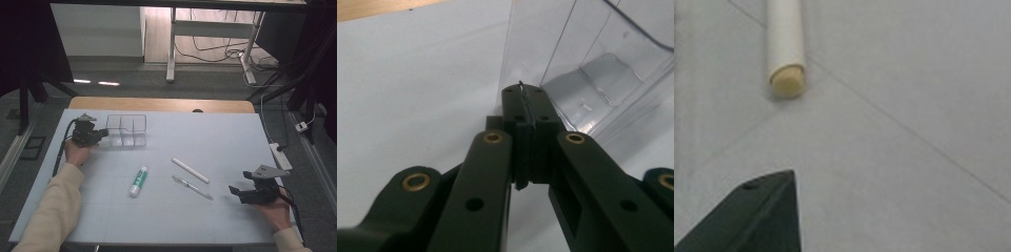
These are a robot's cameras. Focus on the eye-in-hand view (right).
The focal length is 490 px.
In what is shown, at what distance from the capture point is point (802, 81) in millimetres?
166

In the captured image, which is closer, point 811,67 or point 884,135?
point 884,135

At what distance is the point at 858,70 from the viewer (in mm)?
178

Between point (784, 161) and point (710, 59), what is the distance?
5.7 centimetres

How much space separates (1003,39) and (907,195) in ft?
0.253

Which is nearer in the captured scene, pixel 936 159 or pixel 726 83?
pixel 936 159

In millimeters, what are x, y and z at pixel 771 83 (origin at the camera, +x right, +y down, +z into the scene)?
(-22, -13, 167)

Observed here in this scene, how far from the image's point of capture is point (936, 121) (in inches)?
6.25

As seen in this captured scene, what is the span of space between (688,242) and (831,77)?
0.364 ft

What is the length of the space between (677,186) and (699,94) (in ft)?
0.123

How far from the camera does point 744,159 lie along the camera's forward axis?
15.9cm

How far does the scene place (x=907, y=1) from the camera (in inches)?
7.85

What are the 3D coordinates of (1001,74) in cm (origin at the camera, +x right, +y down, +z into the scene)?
(5.6, -1.8, 16.8)

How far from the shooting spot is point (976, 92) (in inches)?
6.48

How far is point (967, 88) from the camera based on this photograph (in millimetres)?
166

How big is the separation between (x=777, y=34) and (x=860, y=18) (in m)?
0.036

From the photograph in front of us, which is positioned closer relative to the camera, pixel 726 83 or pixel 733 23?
pixel 726 83

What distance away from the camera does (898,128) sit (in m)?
0.159

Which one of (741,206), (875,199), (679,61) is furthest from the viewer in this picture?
(679,61)

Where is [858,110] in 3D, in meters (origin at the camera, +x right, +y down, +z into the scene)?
(0.006, -0.005, 0.166)

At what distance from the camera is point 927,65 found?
175 mm

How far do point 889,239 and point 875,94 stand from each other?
0.055m

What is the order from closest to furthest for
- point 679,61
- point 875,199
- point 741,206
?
point 741,206 → point 875,199 → point 679,61
